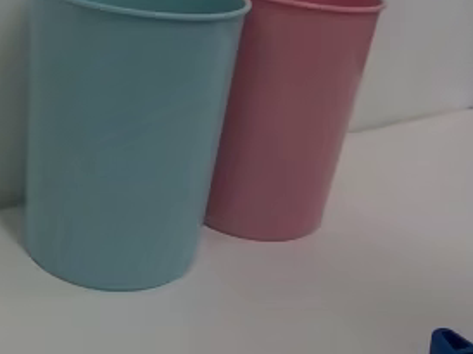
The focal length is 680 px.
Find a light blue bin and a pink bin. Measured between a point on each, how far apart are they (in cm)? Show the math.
Light blue bin: at (126, 97), depth: about 46.4 cm
Pink bin: at (302, 59), depth: about 55.8 cm
Difference in the image plane: about 14.3 cm
Depth difference = 55.8 - 46.4 = 9.4 cm
Distance = sqrt(difference in the image plane^2 + depth difference^2) = sqrt(14.3^2 + 9.4^2) = 17.1 cm
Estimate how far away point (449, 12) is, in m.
0.91
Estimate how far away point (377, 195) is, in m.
0.76
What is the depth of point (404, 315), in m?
0.55
